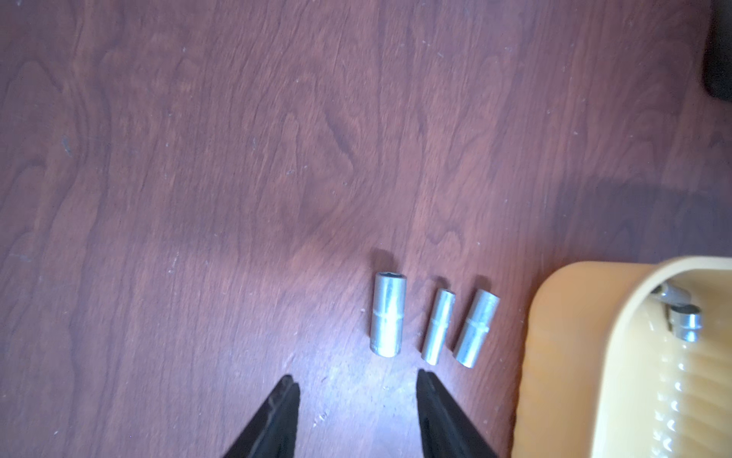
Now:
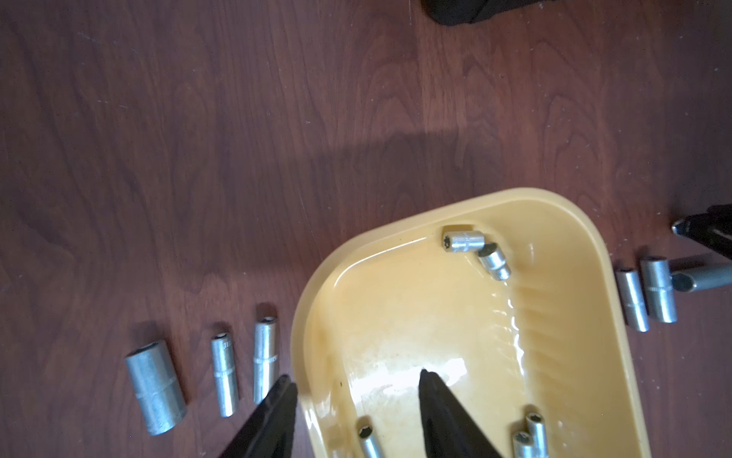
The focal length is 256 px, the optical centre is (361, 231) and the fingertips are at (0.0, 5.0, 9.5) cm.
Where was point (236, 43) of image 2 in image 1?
[546, 39]
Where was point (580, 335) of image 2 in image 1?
out of view
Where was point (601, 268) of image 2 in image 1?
out of view
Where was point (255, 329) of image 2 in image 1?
[478, 295]
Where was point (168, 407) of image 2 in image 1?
[396, 336]
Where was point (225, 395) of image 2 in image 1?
[433, 344]
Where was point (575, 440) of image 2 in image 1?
out of view
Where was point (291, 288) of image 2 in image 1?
[509, 272]
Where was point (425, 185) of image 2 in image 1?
[644, 229]
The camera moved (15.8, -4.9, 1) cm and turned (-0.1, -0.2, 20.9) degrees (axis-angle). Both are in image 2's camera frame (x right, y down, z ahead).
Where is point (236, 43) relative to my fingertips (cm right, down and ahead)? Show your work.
Same point in image 1: (546, 39)
Lens distortion: small
Without the rotation = (546, 39) rotated by (0.1, 0.2, -20.9) degrees = (466, -16)
Disparity in x = 466 - 236 = 230 px
Pixels from centre = 466 - 361 = 105 px
Depth = (focal length * move right - pixels from centre * move ahead) / disparity = (256 * 15.8 - 105 * 1) / 230 = (4044.8 - 105) / 230 = 3939.8 / 230 = 17.1 cm
Right of the camera: about -8.4 cm
Down from the camera: about -11.8 cm
Offset = (right, down, depth) - fingertips = (-8.4, -11.8, 17.1) - (0.0, 5.0, 9.5) = (-8.4, -16.8, 7.6) cm
Between the fingers? no
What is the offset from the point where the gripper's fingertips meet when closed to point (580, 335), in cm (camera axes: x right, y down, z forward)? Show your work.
Same point in image 1: out of view, so can't triangulate
Depth: about 16.1 cm
Right of the camera: about 13.8 cm
Down from the camera: about 6.1 cm
Offset = (right, down, depth) - fingertips = (13.8, 6.1, 16.1) - (0.0, 5.0, 9.5) = (13.8, 1.1, 6.6) cm
Between the fingers? no
